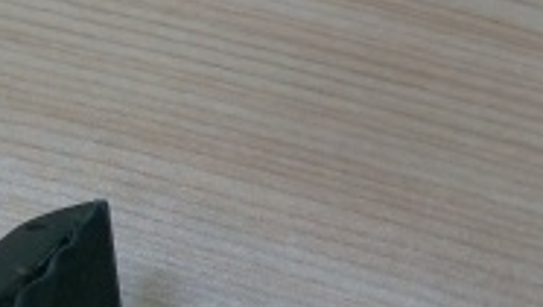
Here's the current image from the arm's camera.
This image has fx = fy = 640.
[request] Checking: how far is the spot at pixel (x=129, y=171) from my camera right now?
A. 36 millimetres
B. 79 millimetres
C. 117 millimetres
D. 54 millimetres
[reply] C
[request] the spot at pixel (x=223, y=264) vs the spot at pixel (x=275, y=21), which is further away
A. the spot at pixel (x=223, y=264)
B. the spot at pixel (x=275, y=21)
[reply] B
[request] Check whether the distance from the camera to the spot at pixel (x=503, y=153) exceeds 150 millimetres.
A. Yes
B. No
[reply] B
[request] i need the depth for the spot at pixel (x=138, y=185)
A. 26 millimetres
B. 115 millimetres
C. 55 millimetres
[reply] B
[request] How far does the camera sit from the spot at pixel (x=310, y=10)?
A. 199 millimetres
B. 446 millimetres
C. 298 millimetres
D. 133 millimetres
[reply] D
[request] How far does the camera sit from the spot at pixel (x=529, y=118)?
A. 24 millimetres
B. 114 millimetres
C. 52 millimetres
[reply] B
[request] Kindly provide the distance between the spot at pixel (x=503, y=153) and the spot at pixel (x=223, y=264).
A. 169 millimetres
B. 95 millimetres
C. 53 millimetres
[reply] C
